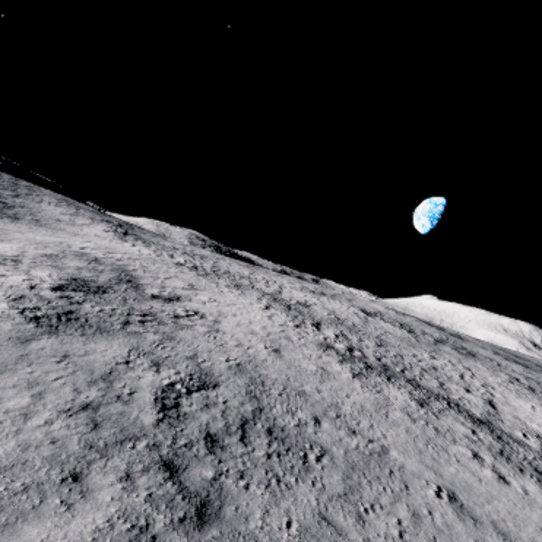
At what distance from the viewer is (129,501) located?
984 cm

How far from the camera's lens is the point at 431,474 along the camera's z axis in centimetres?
1502

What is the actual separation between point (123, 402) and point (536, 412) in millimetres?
26806

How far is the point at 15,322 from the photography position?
1793 centimetres

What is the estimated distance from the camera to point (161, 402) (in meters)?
14.8

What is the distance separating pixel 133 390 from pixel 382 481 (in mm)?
8270

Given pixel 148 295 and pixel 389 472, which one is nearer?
pixel 389 472

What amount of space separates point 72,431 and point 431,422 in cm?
1517

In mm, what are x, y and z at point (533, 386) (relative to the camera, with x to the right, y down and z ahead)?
(24456, 10856, 40423)

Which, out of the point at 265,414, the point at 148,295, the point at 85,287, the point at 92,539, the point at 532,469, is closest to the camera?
the point at 92,539

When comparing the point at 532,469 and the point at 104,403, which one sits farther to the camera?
the point at 532,469

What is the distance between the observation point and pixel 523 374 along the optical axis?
4812 centimetres

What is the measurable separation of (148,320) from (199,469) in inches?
498

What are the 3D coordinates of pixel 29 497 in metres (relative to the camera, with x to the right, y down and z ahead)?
(-4.63, 4.46, 9.24)

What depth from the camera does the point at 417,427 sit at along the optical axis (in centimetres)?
1916

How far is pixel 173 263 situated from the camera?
50.8 metres

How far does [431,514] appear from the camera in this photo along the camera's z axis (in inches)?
489

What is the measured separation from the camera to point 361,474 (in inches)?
540

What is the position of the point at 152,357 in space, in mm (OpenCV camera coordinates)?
(-4490, 3462, 18424)

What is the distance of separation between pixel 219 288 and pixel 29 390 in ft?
92.6

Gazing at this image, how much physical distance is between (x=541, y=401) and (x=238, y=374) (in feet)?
88.0

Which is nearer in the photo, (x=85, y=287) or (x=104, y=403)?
(x=104, y=403)

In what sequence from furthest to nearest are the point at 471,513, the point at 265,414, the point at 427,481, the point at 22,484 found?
the point at 265,414
the point at 427,481
the point at 471,513
the point at 22,484
